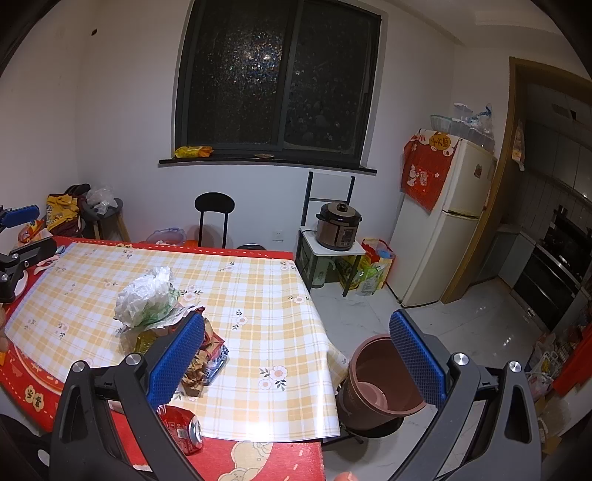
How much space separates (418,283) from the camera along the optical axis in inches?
60.14

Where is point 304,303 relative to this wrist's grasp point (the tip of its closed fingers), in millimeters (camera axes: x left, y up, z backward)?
(-26, -118, -472)

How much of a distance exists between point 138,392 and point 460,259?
2.04m

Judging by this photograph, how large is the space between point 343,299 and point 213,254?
3.976 ft

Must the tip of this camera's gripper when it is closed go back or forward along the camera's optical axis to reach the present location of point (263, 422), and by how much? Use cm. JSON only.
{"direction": "forward", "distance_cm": 20.2}

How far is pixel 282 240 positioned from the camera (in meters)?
1.81

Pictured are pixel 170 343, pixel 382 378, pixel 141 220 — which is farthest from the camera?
pixel 141 220

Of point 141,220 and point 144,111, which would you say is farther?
point 141,220

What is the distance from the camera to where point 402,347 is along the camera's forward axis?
0.09 m

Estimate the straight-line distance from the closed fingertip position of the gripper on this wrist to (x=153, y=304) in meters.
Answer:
0.33

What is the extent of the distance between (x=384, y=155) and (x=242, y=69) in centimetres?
122.5

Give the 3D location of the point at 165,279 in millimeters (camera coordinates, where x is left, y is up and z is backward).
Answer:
(231, -59, -356)

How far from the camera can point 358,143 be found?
1640 millimetres

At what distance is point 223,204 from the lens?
48.30 inches

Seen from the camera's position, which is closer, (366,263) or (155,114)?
(155,114)

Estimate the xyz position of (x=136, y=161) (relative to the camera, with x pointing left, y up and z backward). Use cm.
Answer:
(106.5, 57.3, -118.4)

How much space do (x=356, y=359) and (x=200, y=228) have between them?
1.12 m

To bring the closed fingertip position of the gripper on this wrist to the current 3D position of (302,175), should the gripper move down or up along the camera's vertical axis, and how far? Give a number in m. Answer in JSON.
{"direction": "up", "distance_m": 0.532}

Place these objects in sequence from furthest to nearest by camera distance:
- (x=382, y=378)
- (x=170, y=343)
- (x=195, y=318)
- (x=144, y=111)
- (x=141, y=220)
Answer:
(x=141, y=220) > (x=144, y=111) > (x=382, y=378) > (x=195, y=318) > (x=170, y=343)

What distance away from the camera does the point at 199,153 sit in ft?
4.22

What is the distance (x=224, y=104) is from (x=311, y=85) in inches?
24.66

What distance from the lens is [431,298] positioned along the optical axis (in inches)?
66.64

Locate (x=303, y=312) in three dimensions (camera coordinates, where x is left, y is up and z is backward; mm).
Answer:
(-23, -172, -571)

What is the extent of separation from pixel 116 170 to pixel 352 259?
186.0 centimetres

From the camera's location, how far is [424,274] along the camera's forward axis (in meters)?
1.49

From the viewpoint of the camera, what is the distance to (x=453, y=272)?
62.18 inches

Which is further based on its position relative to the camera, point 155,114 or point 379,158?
point 379,158
